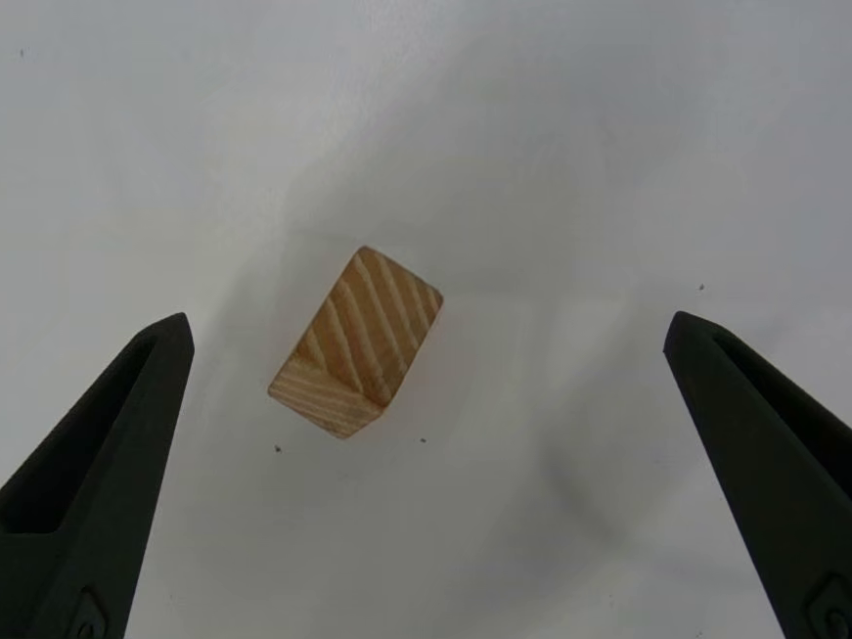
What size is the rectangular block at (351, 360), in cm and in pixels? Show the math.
Physical size ≈ 4.7 cm
Endpoints: (312, 422), (409, 270)
Size in the image = √((409 - 312)² + (422 - 270)²) = 180 px
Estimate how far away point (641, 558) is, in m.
0.179
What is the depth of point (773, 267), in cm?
15.1
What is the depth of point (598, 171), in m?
0.146
